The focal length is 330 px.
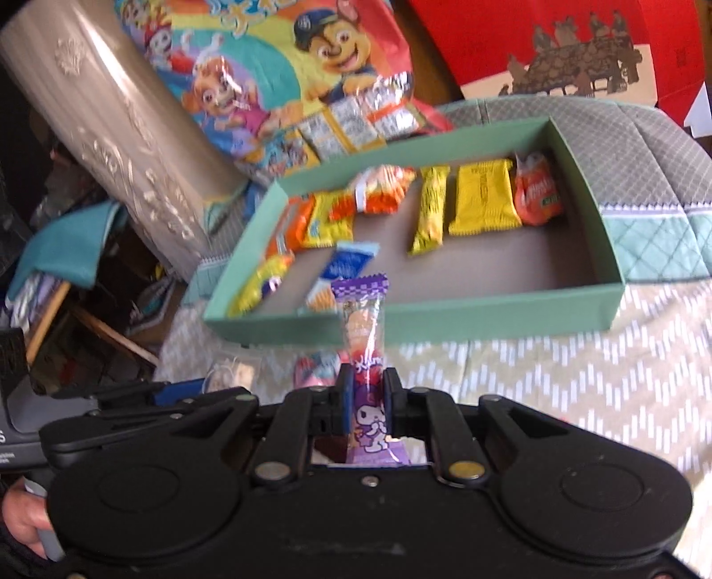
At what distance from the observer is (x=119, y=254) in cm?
95.2

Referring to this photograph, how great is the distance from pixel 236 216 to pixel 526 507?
2.046 feet

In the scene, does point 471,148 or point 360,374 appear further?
point 471,148

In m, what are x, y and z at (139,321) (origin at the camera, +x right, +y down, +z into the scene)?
(-0.765, 0.090, 0.914)

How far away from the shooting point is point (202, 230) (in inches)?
26.23

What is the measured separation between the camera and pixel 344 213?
35.5 centimetres

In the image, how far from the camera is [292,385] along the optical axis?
295 mm

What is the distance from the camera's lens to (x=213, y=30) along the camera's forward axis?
32.7 centimetres

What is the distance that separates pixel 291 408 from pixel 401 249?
0.265 meters

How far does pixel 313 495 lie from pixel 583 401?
0.700 feet

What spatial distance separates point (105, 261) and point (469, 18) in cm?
130.0

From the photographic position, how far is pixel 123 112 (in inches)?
17.01

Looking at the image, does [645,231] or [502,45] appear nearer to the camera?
[645,231]

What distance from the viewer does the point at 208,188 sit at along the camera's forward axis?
0.647 metres

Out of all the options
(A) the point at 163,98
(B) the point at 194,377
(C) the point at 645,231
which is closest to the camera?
(C) the point at 645,231

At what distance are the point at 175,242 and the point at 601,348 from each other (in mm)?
759

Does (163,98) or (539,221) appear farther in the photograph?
(163,98)

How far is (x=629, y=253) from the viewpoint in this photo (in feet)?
0.734

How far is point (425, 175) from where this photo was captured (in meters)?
0.365

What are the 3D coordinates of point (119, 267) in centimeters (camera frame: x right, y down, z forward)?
(-91.4, -9.9, 96.3)

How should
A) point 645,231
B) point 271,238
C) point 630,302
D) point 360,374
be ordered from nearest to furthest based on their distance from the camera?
point 360,374
point 630,302
point 645,231
point 271,238

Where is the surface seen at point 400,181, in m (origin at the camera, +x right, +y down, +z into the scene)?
(0.038, -0.129, 0.365)

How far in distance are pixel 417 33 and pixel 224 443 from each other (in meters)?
0.518
